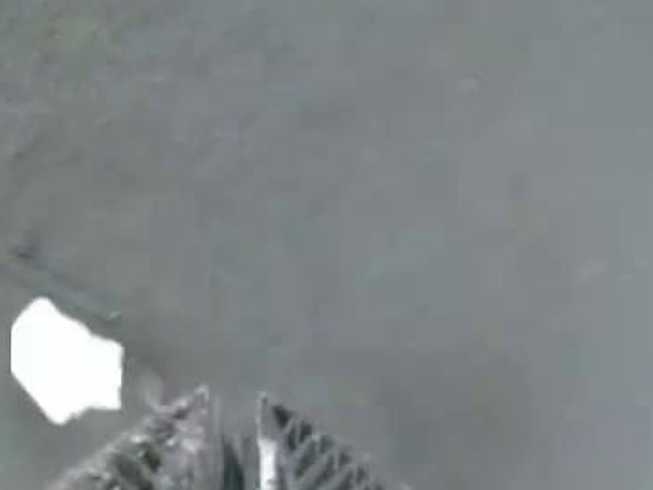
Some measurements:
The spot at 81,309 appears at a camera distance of 27.7 centimeters.
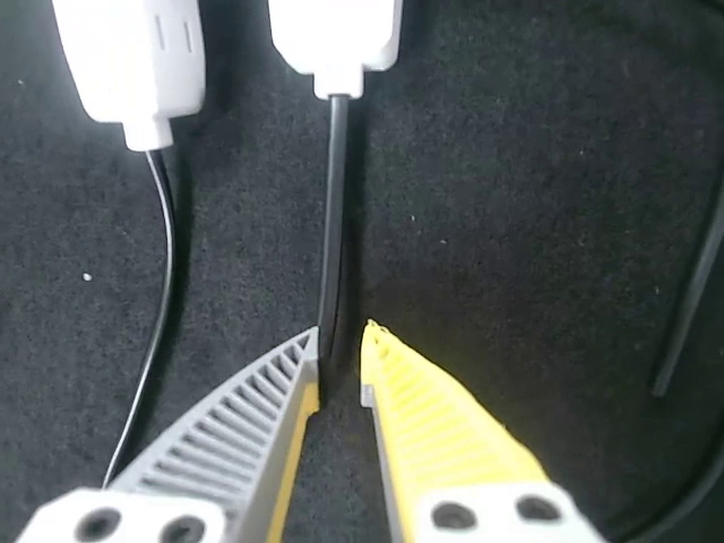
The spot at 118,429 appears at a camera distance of 15.5 centimeters.
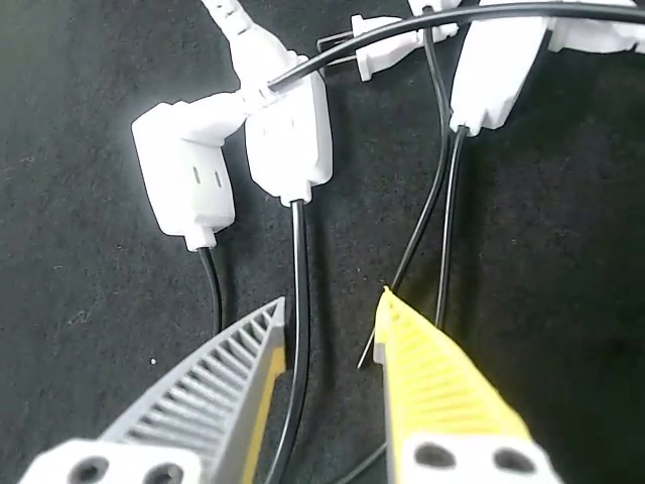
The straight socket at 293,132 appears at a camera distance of 17.0 centimeters.
